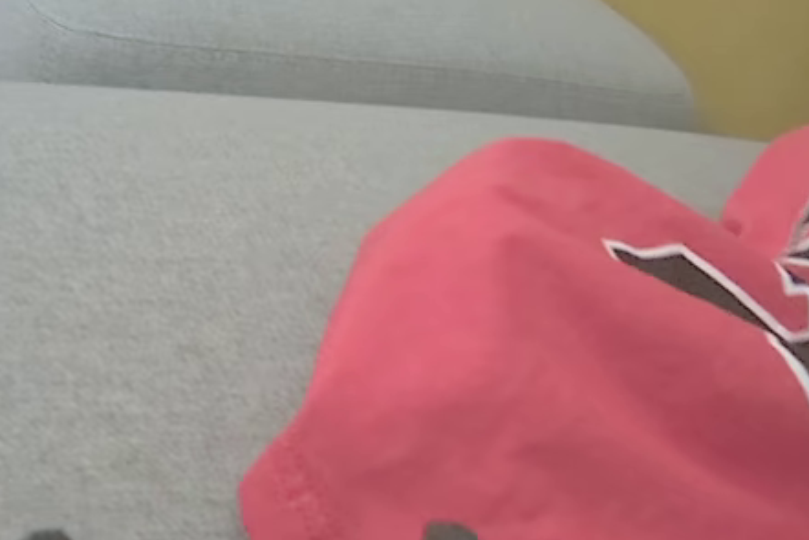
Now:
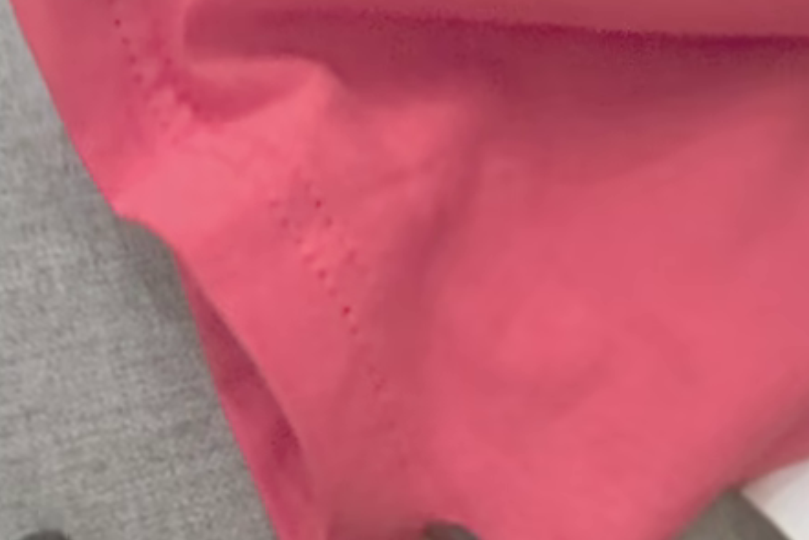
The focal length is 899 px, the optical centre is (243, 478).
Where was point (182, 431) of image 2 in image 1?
out of view
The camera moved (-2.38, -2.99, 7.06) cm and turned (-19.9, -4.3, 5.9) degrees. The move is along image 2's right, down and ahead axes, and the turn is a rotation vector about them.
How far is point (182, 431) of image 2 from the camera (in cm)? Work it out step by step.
Same point in image 1: out of view, so can't triangulate
Depth ≈ 11.0 cm
